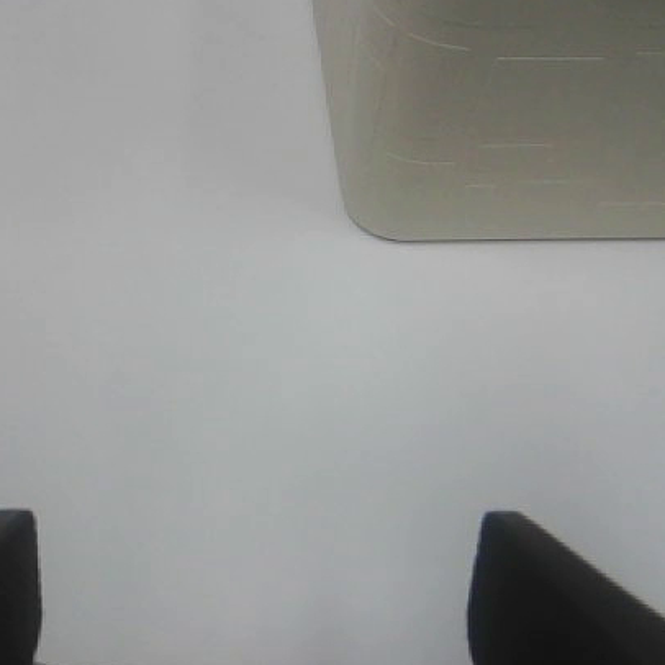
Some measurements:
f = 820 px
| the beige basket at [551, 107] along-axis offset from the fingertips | 26.6 centimeters |
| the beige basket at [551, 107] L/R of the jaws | right |
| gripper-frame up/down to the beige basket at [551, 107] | 4.6 centimeters up |
